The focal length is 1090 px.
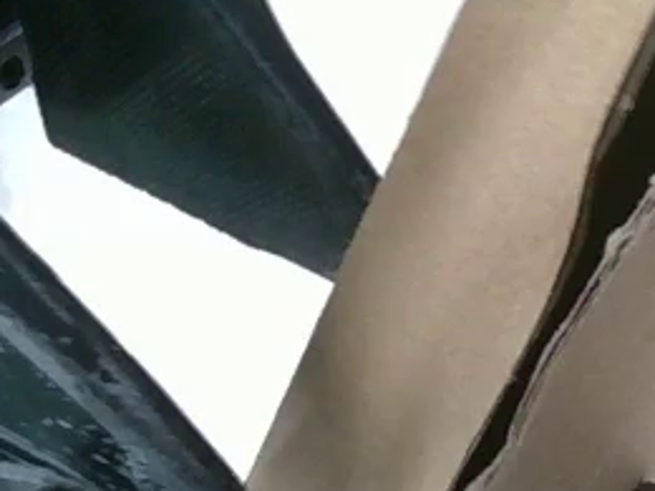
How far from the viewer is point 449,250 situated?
0.11 meters

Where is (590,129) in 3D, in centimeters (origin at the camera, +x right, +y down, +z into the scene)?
(2.5, -1.1, 10.2)

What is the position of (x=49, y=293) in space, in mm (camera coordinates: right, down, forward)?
(-31, 6, 123)

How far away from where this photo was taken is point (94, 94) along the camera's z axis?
0.18m

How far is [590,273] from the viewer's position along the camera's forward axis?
10.4 cm

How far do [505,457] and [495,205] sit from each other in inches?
1.07

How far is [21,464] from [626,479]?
0.263ft

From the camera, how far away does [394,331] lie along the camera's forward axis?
0.390ft

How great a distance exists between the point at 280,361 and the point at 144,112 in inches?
7.10

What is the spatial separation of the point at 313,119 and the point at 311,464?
0.05 metres

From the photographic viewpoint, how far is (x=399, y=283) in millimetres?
118

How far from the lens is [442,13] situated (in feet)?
0.98

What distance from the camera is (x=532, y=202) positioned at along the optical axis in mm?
106

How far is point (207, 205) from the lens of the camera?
0.18 metres

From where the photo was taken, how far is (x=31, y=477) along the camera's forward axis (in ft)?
0.47

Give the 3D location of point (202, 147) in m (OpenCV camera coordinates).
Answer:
(-0.018, -0.014, 0.168)
